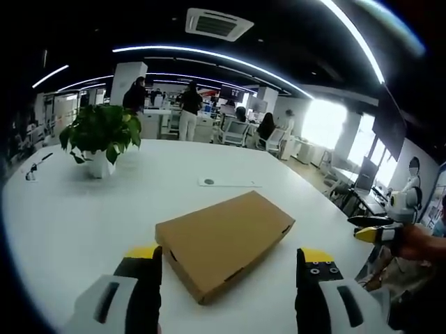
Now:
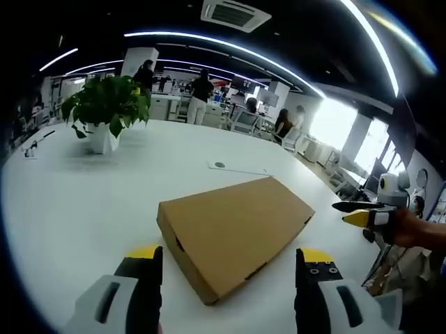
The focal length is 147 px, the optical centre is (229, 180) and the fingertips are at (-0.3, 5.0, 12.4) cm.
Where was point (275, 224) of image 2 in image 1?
[254, 235]
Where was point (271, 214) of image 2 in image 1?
[251, 227]
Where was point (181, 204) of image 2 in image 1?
[175, 223]
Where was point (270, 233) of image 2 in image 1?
[249, 243]
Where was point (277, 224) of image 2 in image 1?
[256, 235]
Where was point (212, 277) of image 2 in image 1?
[200, 280]
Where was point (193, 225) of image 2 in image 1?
[184, 241]
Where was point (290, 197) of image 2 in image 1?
[271, 209]
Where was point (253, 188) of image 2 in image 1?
[239, 204]
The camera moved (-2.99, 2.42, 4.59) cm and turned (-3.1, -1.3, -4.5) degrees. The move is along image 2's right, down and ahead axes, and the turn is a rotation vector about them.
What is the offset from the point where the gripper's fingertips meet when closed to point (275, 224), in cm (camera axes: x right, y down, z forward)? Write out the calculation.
Same point in image 1: (254, 235)
Lens distortion: too large to triangulate
Depth by eye ≈ 23.7 cm
Right of the camera ≈ 8.0 cm
Down from the camera ≈ 7.6 cm
From the fingertips = (right, down, depth) - fingertips = (8.0, 7.6, 23.7) - (-0.3, 5.0, 12.4) = (8.3, 2.6, 11.3) cm
Between the fingers? no
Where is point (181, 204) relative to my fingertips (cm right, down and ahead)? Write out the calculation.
Same point in image 1: (175, 223)
Lens distortion: small
Corrected for the turn = (175, 223) rotated by (3.1, 1.3, 4.5) degrees = (177, 210)
Disparity in y = 210 - 204 = 6 px, too small to triangulate
Depth by eye ≈ 21.5 cm
Right of the camera ≈ -7.3 cm
Down from the camera ≈ 3.7 cm
From the fingertips = (right, down, depth) - fingertips = (-7.3, 3.7, 21.5) - (-0.3, 5.0, 12.4) = (-7.0, -1.3, 9.1) cm
Between the fingers? no
